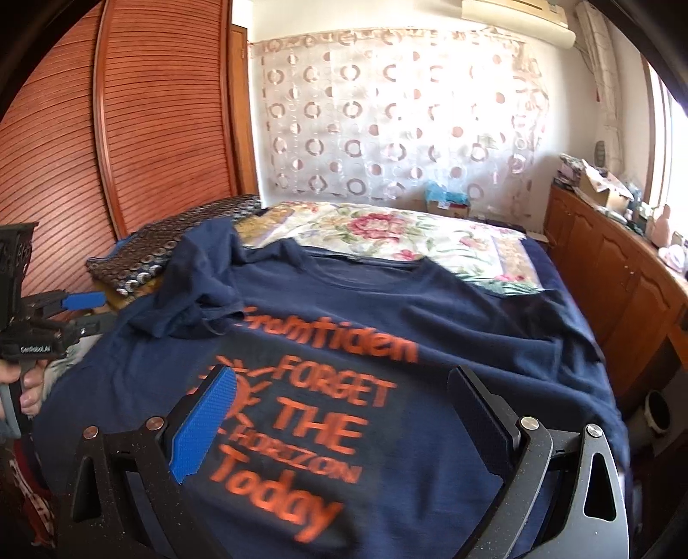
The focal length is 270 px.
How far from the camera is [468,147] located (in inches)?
59.46

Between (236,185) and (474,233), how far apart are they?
3.928ft

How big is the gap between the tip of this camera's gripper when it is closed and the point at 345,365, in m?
0.13

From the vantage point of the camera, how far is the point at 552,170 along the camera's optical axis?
52.33 inches

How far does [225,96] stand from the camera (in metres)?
0.92

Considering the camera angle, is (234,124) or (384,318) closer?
(384,318)

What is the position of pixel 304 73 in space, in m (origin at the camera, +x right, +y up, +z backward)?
(-0.277, 1.657, -1.478)

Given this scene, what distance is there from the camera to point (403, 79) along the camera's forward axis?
1354 millimetres

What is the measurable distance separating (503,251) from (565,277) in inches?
30.56

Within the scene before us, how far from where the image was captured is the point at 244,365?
0.827 ft

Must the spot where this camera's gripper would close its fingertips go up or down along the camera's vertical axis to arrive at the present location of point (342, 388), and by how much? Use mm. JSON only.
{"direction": "down", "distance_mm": 49}

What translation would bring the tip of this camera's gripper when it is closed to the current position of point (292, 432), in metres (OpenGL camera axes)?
(-0.042, -0.076, -0.067)

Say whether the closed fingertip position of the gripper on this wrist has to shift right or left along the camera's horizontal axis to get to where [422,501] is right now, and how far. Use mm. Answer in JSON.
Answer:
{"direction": "right", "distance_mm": 59}

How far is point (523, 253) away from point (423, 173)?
1.04 m

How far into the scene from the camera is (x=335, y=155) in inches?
72.10

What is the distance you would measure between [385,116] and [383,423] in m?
1.94

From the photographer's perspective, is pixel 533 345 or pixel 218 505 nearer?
pixel 218 505

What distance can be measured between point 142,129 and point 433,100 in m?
1.71

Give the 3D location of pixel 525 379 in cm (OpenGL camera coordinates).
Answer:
(18.0, -8.3, -20.7)

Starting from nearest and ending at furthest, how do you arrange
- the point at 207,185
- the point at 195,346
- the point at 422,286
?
the point at 195,346 → the point at 422,286 → the point at 207,185

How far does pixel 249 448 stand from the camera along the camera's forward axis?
18.0 centimetres

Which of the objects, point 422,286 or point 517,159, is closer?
point 422,286

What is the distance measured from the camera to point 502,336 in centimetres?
24.7

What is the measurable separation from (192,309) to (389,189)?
6.112 feet

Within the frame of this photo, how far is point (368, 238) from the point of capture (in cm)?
109.4

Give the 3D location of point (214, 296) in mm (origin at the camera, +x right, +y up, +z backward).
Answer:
(-160, -2, -309)

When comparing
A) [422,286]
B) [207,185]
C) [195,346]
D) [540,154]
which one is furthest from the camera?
[540,154]
